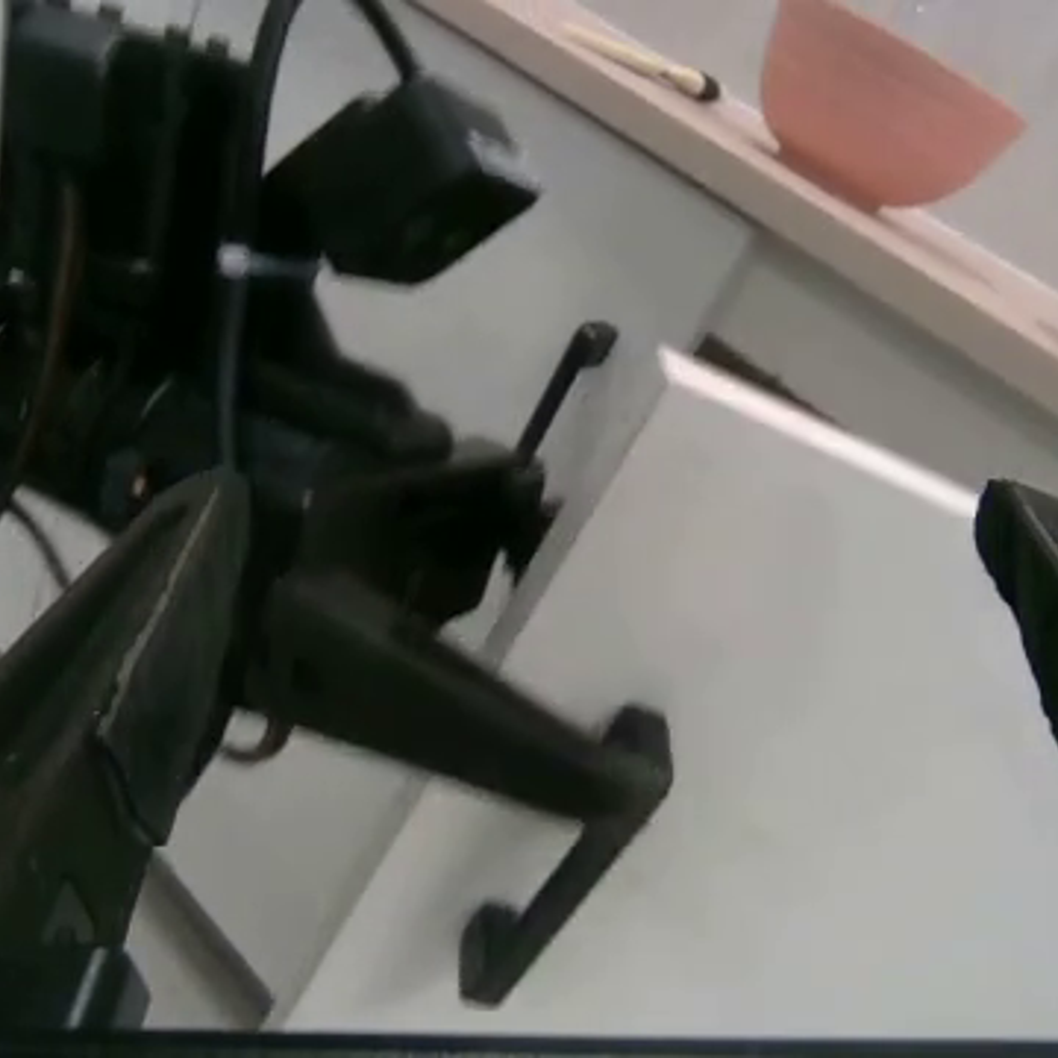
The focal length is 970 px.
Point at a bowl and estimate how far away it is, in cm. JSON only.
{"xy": [889, 127], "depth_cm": 44.5}
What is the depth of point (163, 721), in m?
0.10
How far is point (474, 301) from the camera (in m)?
0.49
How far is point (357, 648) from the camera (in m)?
0.15
